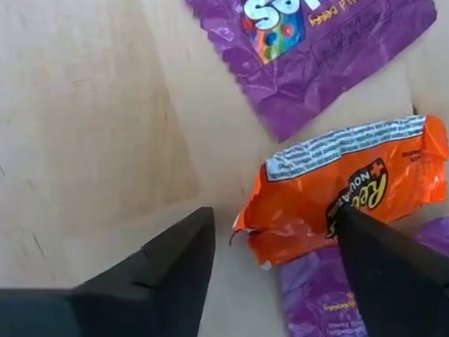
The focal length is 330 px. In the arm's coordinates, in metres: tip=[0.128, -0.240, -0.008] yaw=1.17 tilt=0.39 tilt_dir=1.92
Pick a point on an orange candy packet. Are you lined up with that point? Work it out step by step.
Orange candy packet: pixel (350, 188)
Going straight down, the gripper lands at: (280, 224)
Error right in the picture: about 0.021 m
Error up in the picture: about 0.011 m
Picture right, in the arm's axes = (cos(yaw), sin(yaw)) = (cos(1.17), sin(1.17)) = (0.390, 0.921)
Picture up, in the arm's axes = (-sin(yaw), cos(yaw)) = (-0.921, 0.390)
Move = error right * picture right + error up * picture up = 0.021 * (0.390, 0.921) + 0.011 * (-0.921, 0.390) = (-0.002, 0.024) m
New position = tip + move = (0.128, -0.240) + (-0.002, 0.024) = (0.126, -0.216) m
Distance to move = sqrt((-0.002)^2 + 0.024^2) = 0.024 m
Lined up (within 0.02 m)? 0.024 >= 0.02, so no
